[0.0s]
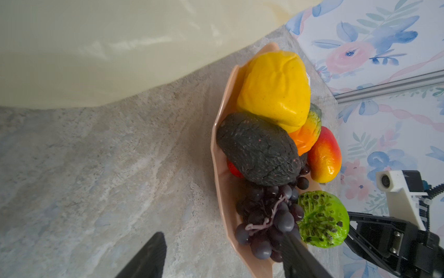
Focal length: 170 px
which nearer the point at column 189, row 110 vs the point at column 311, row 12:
the point at column 189, row 110
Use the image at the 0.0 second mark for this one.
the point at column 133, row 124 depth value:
6 inches
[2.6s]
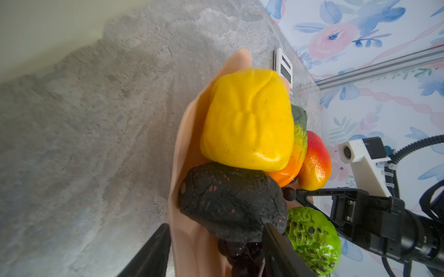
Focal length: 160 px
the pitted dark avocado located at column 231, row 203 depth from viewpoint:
4 inches
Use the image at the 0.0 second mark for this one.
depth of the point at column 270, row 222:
6 inches
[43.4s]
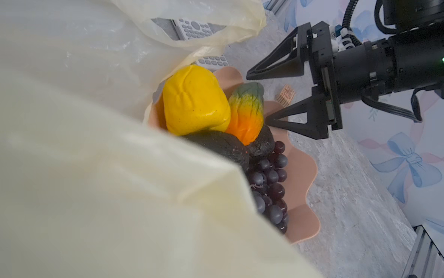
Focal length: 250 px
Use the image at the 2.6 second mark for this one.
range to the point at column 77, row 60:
4 inches
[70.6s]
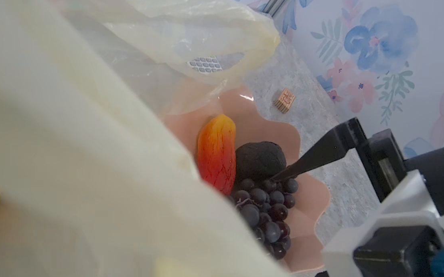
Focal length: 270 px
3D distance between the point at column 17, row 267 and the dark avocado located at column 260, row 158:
11 inches
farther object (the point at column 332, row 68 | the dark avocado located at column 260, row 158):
the point at column 332, row 68
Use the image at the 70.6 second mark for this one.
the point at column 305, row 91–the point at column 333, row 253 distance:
23 inches
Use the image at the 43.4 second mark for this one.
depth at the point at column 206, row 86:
10 inches
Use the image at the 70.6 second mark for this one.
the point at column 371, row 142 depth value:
9 inches
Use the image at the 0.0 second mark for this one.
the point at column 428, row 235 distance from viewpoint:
8 inches
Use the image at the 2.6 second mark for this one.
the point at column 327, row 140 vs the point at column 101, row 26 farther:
the point at column 327, row 140
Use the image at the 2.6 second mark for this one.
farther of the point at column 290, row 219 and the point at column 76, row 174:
the point at column 290, row 219
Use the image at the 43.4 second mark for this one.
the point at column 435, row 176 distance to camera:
24 inches
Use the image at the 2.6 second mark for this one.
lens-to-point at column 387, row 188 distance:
9 inches
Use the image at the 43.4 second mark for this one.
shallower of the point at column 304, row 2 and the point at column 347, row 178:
the point at column 347, row 178
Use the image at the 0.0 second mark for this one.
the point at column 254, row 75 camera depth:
6 inches
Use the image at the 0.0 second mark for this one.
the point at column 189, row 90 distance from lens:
8 inches
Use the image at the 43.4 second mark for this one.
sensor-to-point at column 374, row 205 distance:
22 inches
